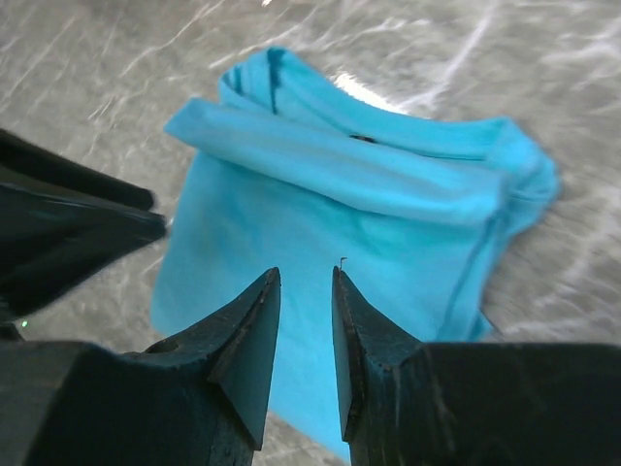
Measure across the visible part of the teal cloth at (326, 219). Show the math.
Physical size ≈ 22.8 cm
Opposite edges: (177, 113), (485, 332)
Size in pixels = sqrt((485 - 177)^2 + (332 - 113)^2) = 378 px
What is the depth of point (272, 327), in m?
0.127
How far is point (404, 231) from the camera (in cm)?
21.1
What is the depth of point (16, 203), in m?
0.154
